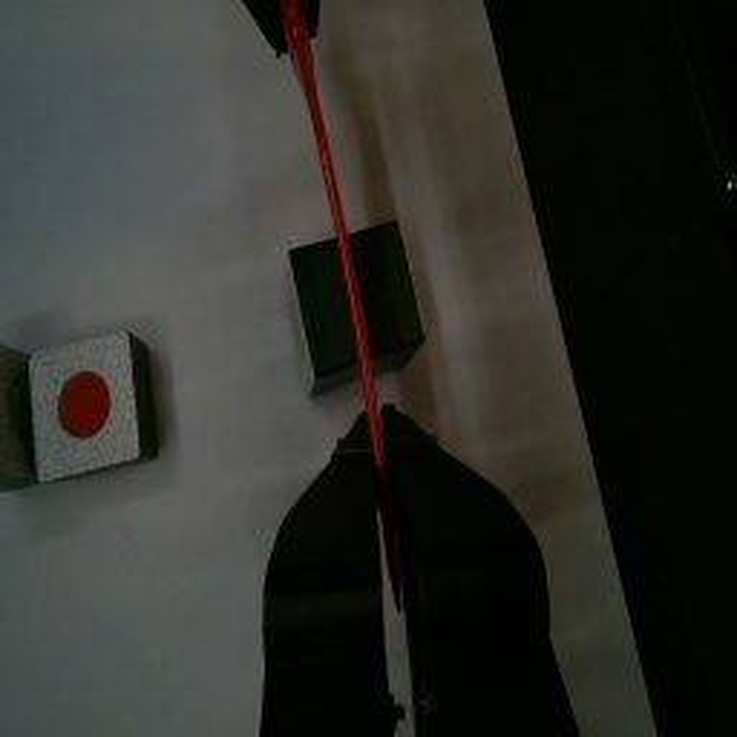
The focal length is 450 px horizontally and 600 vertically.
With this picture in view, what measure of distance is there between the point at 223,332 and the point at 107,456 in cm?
5.3

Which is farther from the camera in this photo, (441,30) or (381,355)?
(441,30)

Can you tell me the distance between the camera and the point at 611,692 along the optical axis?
0.17 metres

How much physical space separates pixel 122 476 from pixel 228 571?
49 mm

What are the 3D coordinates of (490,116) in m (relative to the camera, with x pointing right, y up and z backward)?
(0.053, 0.085, -0.193)

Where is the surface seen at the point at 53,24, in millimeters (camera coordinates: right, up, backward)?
(-132, 110, -184)

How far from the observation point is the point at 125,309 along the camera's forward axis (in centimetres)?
17.6

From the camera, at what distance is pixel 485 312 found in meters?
0.18

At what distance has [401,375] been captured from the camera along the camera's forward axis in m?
0.18

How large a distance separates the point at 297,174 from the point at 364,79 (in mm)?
43

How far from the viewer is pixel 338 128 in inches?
7.39

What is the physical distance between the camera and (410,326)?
15.2 centimetres

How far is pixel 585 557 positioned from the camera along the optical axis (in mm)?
179

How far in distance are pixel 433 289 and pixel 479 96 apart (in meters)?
0.07

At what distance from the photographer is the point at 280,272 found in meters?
0.18

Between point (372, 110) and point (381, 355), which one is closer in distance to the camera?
point (381, 355)

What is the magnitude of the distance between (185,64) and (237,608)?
16.9cm

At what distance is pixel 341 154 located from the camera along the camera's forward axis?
0.19 metres

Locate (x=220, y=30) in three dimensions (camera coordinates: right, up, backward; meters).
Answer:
(-0.064, 0.111, -0.189)

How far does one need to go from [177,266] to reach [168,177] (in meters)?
0.03
